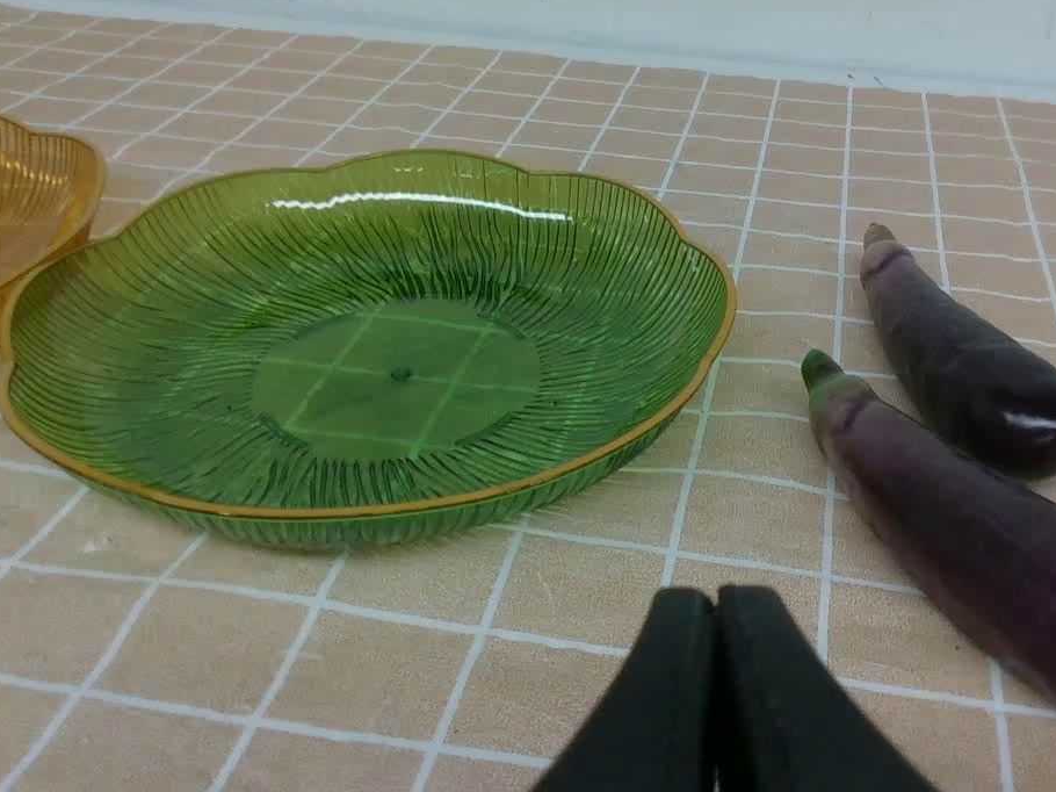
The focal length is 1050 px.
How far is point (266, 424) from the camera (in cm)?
38.0
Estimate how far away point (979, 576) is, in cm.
29.6
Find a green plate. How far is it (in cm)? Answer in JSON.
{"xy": [378, 343], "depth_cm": 42.7}
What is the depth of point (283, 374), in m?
0.406
